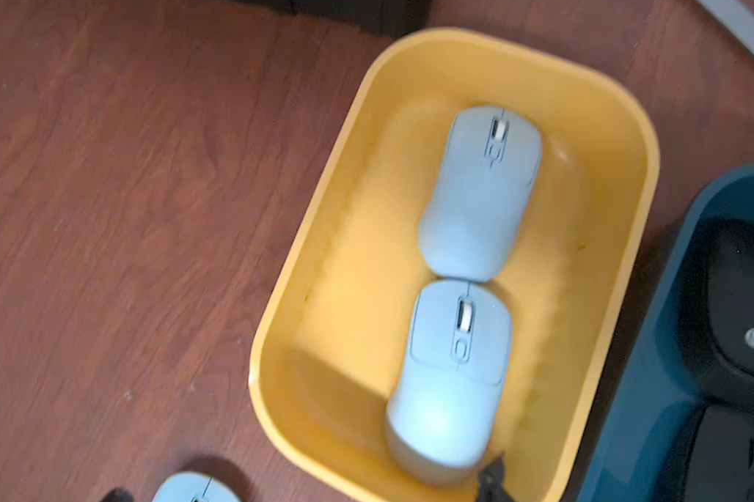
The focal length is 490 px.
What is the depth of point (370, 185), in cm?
34.3
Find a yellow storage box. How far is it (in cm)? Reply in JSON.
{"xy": [334, 329], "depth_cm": 32.3}
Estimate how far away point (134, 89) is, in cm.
38.9
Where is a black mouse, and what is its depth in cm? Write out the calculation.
Pixel: (749, 332)
Edge pixels: (745, 409), (753, 223)
Size in pixels = sqrt((753 - 745)^2 + (409 - 223)^2) = 186 px
True size ≈ 9.8 cm
Depth = focal length * true size / size in pixels = 490 * 9.8 / 186 = 25.8 cm
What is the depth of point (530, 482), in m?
0.248
